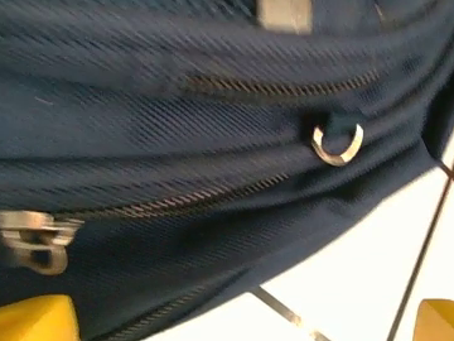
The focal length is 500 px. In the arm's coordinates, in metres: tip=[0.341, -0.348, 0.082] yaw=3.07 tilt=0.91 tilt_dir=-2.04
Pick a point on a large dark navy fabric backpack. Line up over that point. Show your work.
Large dark navy fabric backpack: pixel (144, 61)
Where the gripper would land: (142, 322)
Gap right in the image: about -0.031 m
Gap up in the image: about 0.035 m
Image right, in the arm's axes = (cos(yaw), sin(yaw)) = (cos(3.07), sin(3.07)) = (-0.997, 0.072)
Image up, in the arm's axes = (-sin(yaw), cos(yaw)) = (-0.072, -0.997)
Move = gap right * image right + gap up * image up = -0.031 * (-0.997, 0.072) + 0.035 * (-0.072, -0.997) = (0.028, -0.037) m
Goal = tip + move = (0.341, -0.348) + (0.028, -0.037) = (0.369, -0.385) m
Length of the move = sqrt(0.028^2 + (-0.037)^2) = 0.046 m
Lined up before moving (within 0.02 m)? 0.046 >= 0.02, so no
